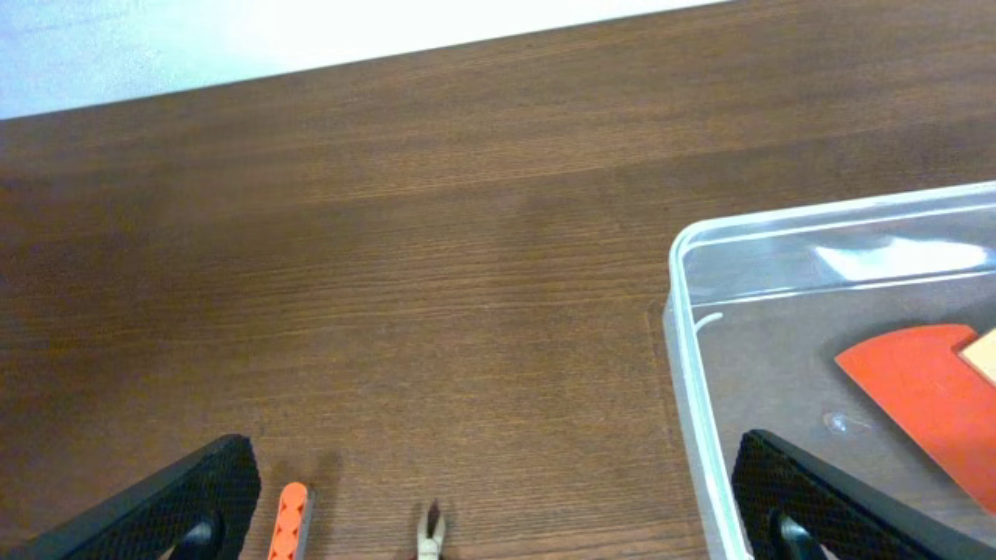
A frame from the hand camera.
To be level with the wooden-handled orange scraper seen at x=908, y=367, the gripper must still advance 16.9 cm.
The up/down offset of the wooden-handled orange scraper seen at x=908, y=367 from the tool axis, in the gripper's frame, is 10.1 cm down.
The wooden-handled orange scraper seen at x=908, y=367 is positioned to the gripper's right.
